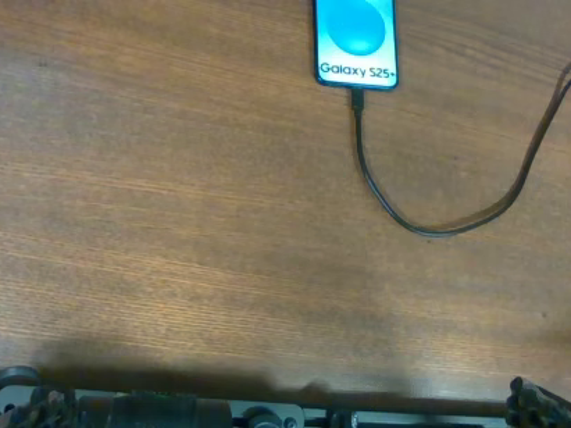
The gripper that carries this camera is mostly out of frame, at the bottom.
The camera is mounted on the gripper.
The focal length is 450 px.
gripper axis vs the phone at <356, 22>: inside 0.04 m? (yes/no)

No.

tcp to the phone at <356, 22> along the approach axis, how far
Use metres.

0.375

